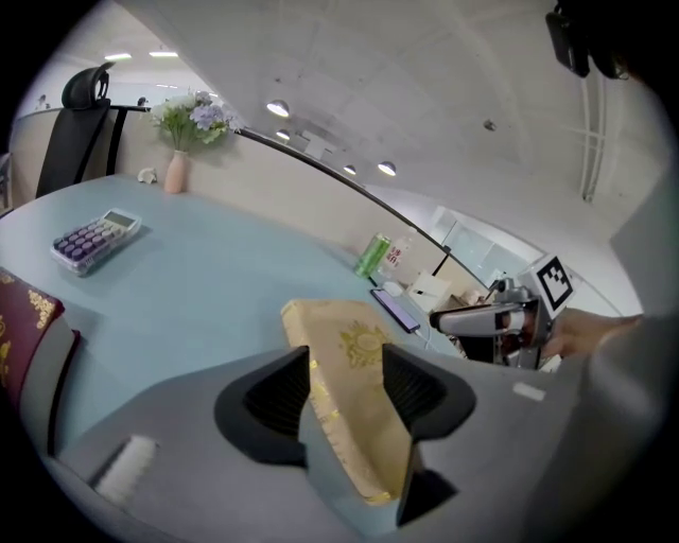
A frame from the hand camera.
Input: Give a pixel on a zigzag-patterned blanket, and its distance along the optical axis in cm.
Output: no zigzag-patterned blanket in this image
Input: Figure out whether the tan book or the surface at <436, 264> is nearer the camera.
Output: tan book
